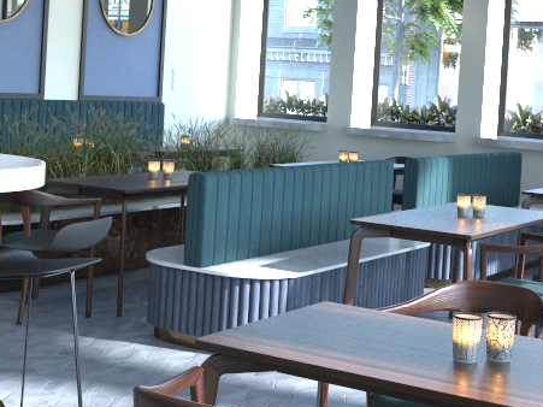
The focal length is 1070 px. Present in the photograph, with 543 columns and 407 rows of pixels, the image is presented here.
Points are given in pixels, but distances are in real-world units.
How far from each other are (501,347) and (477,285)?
3.32 ft

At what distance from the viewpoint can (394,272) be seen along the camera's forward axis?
22.1 ft

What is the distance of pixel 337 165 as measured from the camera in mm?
6869

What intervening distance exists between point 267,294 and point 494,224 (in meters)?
1.27

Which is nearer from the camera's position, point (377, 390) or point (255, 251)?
point (377, 390)

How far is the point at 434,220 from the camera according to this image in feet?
18.9

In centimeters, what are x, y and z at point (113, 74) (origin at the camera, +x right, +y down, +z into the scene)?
(-165, -136, 1127)

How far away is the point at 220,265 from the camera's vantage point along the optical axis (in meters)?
5.84

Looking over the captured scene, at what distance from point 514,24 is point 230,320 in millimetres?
6943

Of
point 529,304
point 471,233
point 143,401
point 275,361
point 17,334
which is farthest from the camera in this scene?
point 17,334

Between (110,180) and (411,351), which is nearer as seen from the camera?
(411,351)

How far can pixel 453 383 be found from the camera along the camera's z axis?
261cm

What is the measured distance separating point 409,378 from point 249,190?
3.45 m

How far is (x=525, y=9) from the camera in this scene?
11377 mm

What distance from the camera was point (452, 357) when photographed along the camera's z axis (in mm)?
2867

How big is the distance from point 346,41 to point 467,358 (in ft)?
31.3

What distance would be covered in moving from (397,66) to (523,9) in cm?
164

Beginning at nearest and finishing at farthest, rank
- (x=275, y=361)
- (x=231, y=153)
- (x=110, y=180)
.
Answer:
(x=275, y=361)
(x=110, y=180)
(x=231, y=153)

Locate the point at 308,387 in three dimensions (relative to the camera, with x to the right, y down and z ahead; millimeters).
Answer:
(183, 878, 5240)

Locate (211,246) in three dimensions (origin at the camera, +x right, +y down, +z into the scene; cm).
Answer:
(-32, 22, 577)

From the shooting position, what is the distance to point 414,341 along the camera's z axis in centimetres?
302

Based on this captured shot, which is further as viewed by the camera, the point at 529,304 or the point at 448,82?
the point at 448,82

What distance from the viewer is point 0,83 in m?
10.0
